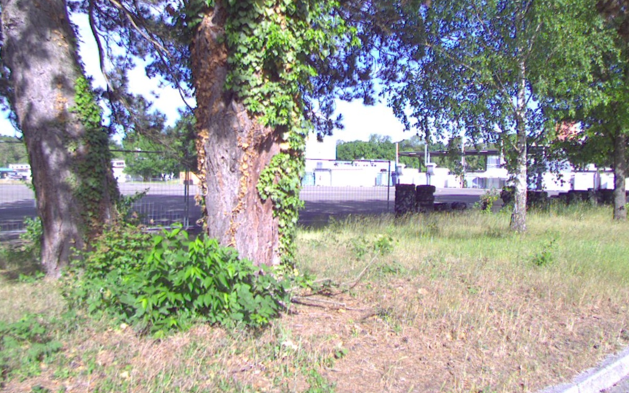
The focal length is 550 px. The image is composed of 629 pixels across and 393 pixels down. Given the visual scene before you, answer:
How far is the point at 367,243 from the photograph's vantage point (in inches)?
375

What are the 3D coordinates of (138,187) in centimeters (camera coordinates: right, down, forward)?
(-347, -17, 1074)

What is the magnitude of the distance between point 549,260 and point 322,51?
15.0ft

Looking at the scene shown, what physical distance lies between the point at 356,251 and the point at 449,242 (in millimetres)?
2143

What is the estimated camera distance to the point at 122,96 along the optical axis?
36.6 ft

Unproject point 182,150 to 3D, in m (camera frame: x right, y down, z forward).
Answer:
(-1.22, -0.41, 5.08)

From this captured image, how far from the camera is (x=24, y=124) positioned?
5.66 m

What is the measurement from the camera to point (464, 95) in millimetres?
13715

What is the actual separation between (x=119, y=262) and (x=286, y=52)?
2.23 meters

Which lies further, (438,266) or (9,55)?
(438,266)

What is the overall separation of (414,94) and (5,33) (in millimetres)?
8947

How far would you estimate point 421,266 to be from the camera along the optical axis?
741 centimetres

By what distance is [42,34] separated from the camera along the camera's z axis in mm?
5663

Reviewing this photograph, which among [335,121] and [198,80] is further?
[335,121]

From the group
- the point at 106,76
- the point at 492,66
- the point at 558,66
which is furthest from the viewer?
the point at 492,66

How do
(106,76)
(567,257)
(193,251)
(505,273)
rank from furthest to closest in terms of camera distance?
1. (106,76)
2. (567,257)
3. (505,273)
4. (193,251)

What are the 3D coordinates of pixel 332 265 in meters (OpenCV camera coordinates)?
(0.22, 0.80, 6.79)

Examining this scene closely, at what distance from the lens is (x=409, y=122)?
1358 cm

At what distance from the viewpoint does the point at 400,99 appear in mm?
12904

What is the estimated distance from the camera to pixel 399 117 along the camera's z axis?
13412mm

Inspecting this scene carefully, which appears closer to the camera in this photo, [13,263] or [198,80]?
[198,80]

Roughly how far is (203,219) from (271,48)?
157 cm

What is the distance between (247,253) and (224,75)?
1457 mm
